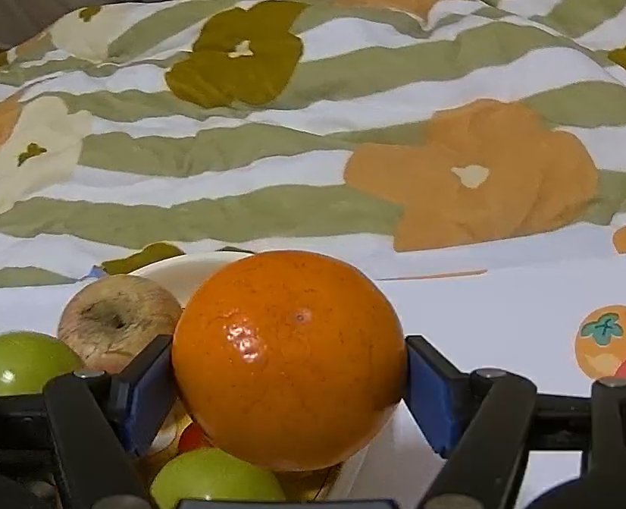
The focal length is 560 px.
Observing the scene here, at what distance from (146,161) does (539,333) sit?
0.631 metres

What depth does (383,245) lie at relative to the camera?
0.571m

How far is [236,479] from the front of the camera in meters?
0.197

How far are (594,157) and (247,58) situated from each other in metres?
0.542

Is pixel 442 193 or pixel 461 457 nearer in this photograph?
pixel 461 457

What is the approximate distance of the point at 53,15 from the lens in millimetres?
1242

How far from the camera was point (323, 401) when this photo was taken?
116mm

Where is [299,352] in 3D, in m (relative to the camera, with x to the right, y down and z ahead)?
(-0.003, 0.020, 0.116)

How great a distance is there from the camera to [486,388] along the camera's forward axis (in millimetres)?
98

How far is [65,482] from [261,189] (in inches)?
24.37

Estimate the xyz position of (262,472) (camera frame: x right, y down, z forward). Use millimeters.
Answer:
(-19, 84, 206)

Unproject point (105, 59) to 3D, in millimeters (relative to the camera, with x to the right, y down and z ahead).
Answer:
(-431, -403, 1074)

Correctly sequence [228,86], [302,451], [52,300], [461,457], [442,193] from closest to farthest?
[461,457], [302,451], [52,300], [442,193], [228,86]

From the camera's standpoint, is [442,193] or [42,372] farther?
[442,193]

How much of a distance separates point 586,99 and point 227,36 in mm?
588

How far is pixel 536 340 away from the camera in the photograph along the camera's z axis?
0.905 ft

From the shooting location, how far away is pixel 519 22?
2.311 feet

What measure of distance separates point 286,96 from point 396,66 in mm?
164

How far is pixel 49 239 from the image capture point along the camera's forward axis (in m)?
0.725

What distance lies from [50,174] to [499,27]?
0.696m

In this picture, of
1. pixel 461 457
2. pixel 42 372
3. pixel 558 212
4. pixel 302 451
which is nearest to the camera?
pixel 461 457

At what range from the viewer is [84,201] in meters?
0.755

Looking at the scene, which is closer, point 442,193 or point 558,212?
point 558,212
